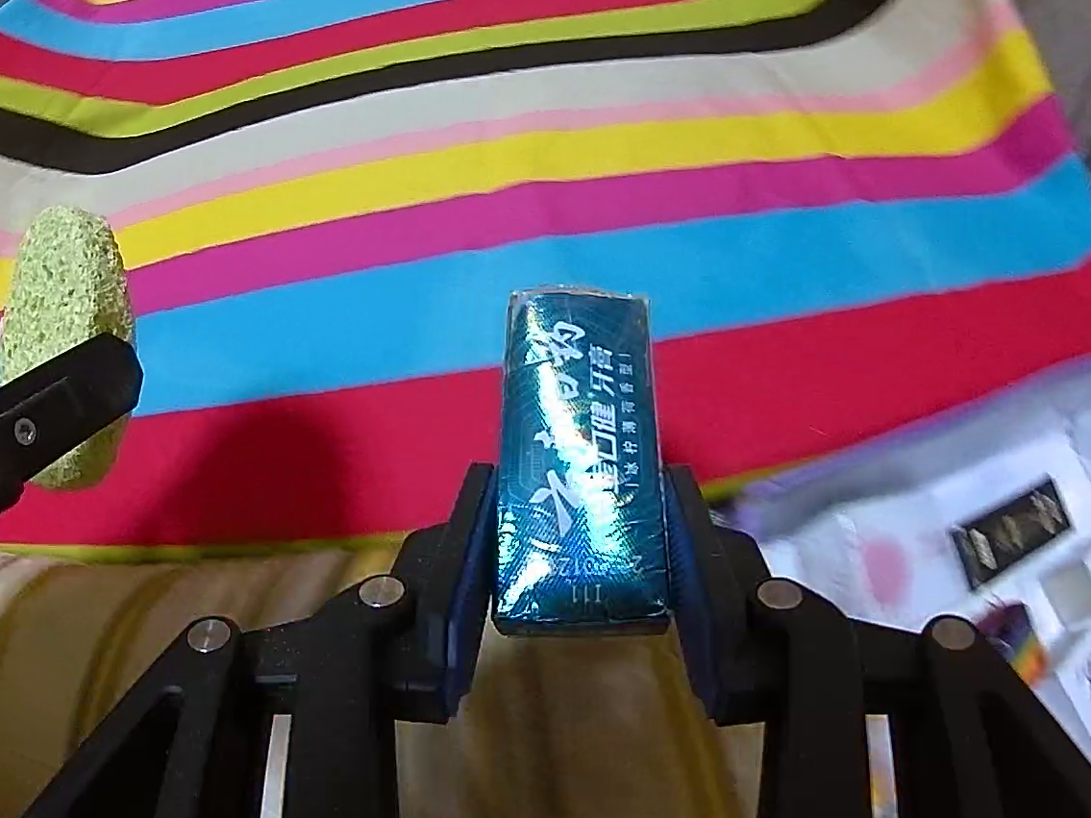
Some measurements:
How wide is the blue foil-wrapped box from the gripper's point of view?
Answer:
roughly 3.1 cm
How far from the camera would you say the blue foil-wrapped box is?
Answer:
roughly 10.9 cm
